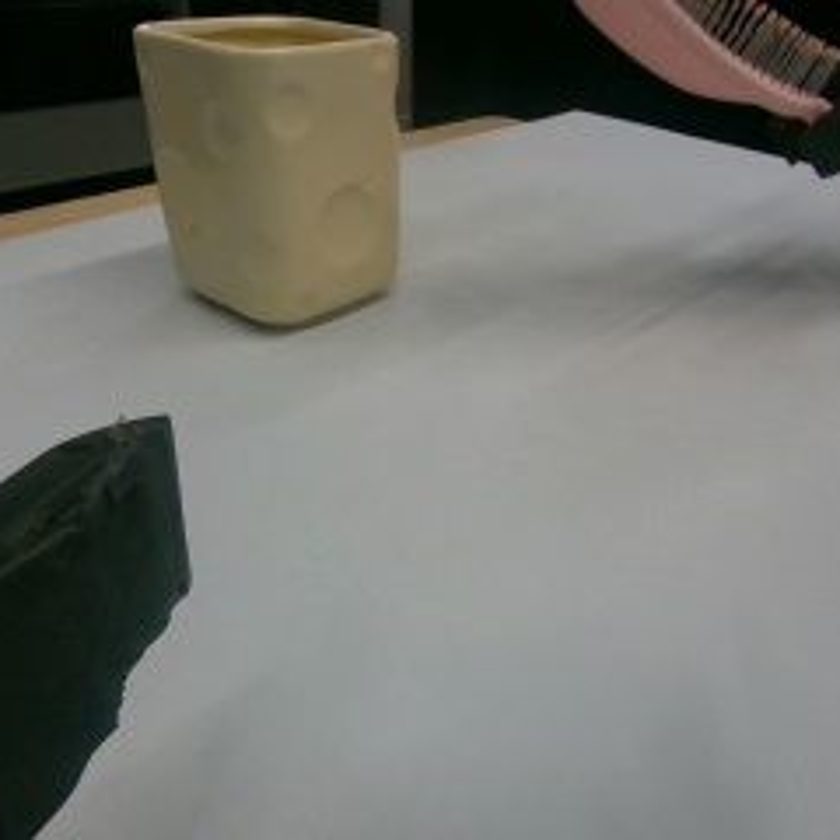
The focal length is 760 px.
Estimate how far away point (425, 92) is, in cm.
157.9
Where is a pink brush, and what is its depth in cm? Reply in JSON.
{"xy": [719, 43], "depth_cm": 28.4}
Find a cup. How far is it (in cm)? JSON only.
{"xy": [267, 89], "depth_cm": 26.4}
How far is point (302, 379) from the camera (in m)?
0.29
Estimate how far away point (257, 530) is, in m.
0.22
